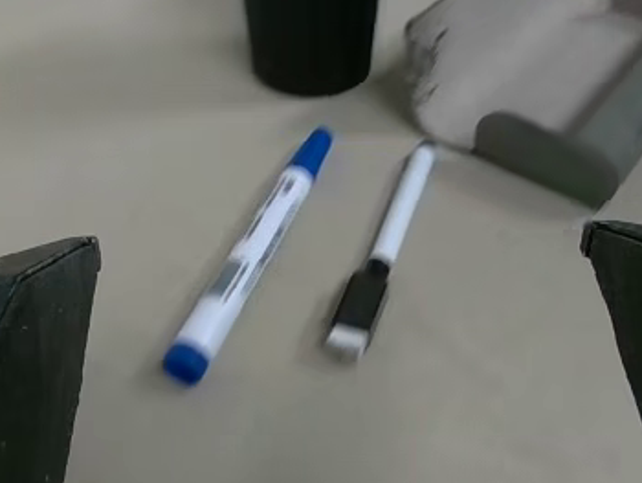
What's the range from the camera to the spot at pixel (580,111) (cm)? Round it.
Approximately 30 cm.
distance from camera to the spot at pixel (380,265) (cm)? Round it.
About 24 cm from the camera.
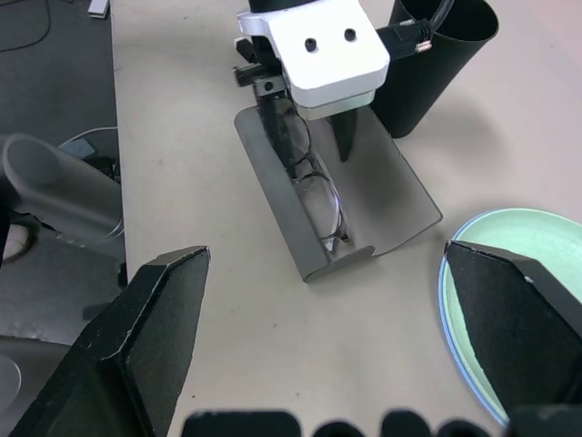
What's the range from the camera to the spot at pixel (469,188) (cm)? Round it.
Approximately 33 cm.
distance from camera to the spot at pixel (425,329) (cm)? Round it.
About 25 cm from the camera.
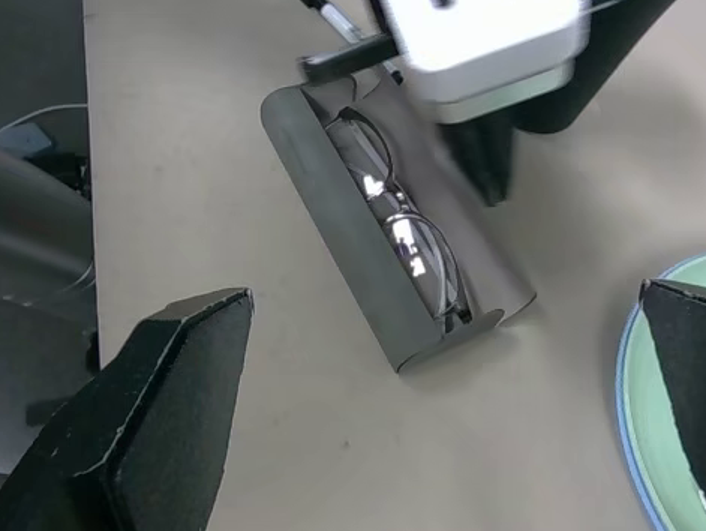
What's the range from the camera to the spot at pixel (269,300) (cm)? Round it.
Approximately 26 cm.
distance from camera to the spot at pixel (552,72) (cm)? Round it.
About 15 cm from the camera.
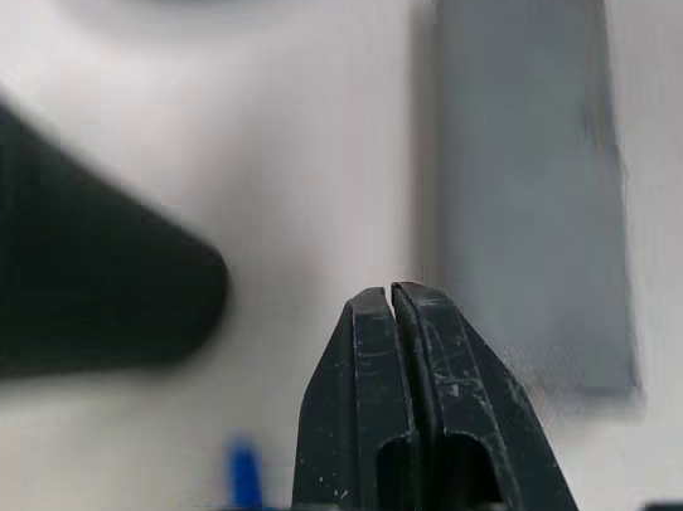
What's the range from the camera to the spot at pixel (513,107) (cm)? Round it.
Approximately 16 cm.
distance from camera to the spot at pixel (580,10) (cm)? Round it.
About 16 cm from the camera.
